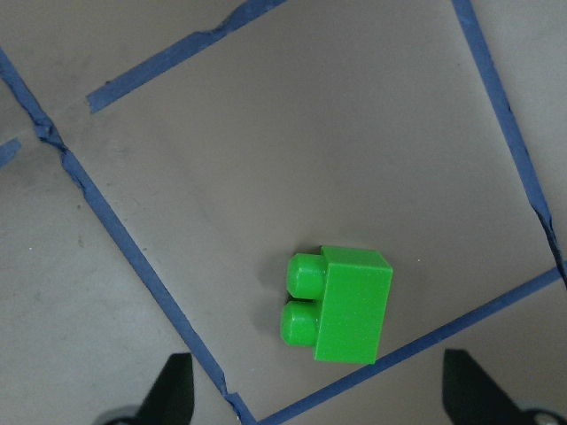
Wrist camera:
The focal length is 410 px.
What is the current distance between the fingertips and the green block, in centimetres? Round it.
about 8 centimetres
